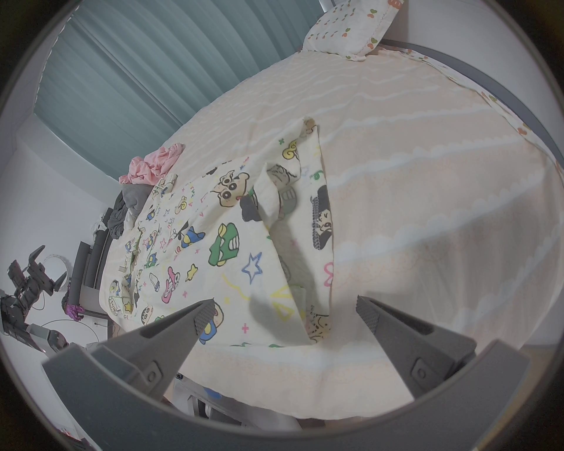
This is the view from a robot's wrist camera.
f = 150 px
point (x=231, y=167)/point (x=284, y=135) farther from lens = point (x=231, y=167)
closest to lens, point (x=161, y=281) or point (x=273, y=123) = point (x=161, y=281)
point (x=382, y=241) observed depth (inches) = 4.2
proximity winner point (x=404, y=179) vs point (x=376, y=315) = point (x=376, y=315)
